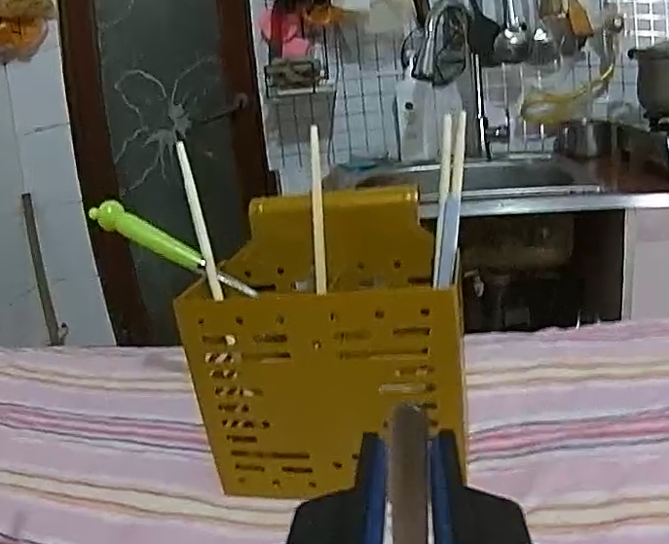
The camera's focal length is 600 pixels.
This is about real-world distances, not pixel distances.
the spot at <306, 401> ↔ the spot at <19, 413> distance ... 0.31 m
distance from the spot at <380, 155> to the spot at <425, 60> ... 0.37 m
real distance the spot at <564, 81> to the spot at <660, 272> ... 0.63 m
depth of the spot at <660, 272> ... 1.03 m
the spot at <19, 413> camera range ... 0.46 m
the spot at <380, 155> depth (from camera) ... 1.58 m
